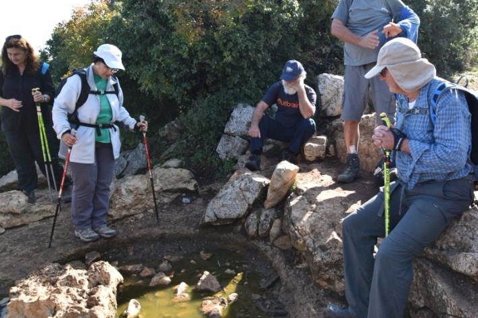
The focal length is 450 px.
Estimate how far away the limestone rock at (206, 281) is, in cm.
469.5
